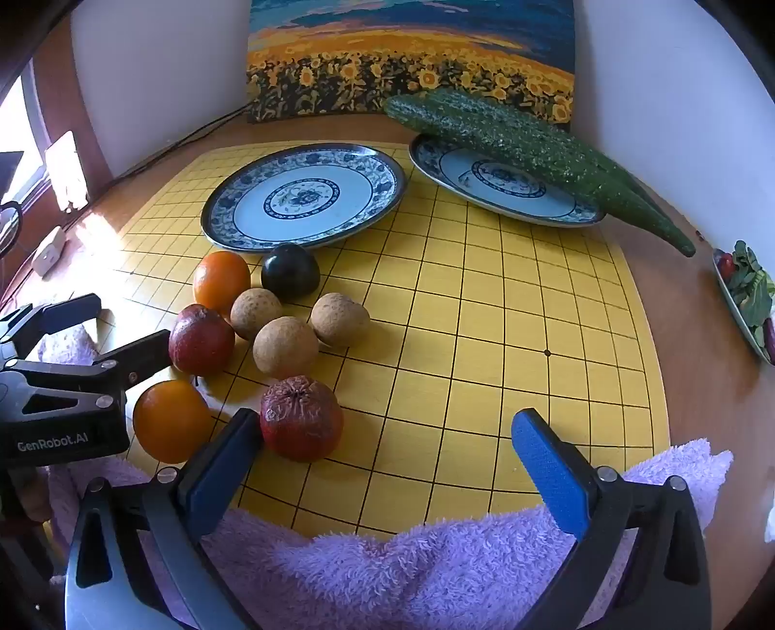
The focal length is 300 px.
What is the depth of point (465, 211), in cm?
19.3
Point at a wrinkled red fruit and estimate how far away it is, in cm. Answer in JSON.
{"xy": [302, 418], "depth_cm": 8.6}
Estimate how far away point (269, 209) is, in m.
0.187
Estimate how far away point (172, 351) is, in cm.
10.3
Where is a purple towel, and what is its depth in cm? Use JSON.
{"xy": [453, 574], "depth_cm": 6.9}
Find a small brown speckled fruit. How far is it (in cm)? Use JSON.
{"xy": [286, 344], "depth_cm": 10.6}
